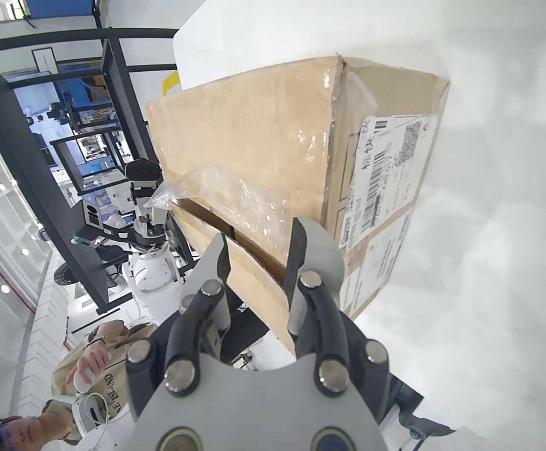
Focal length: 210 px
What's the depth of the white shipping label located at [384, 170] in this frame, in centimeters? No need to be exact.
The estimated depth of the white shipping label located at [384, 170] from the camera is 13 centimeters.
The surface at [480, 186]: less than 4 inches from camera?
no
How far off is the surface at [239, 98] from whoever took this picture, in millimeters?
The distance from the camera to the surface at [239, 98] is 120 millimeters.
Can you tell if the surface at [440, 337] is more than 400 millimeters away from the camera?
no
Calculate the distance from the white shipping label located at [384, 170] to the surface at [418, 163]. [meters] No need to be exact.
Straight-line distance, the white shipping label located at [384, 170] to the surface at [418, 163]: 0.07 meters.
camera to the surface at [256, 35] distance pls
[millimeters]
The distance between the lens and the surface at [256, 35] is 278 millimeters.
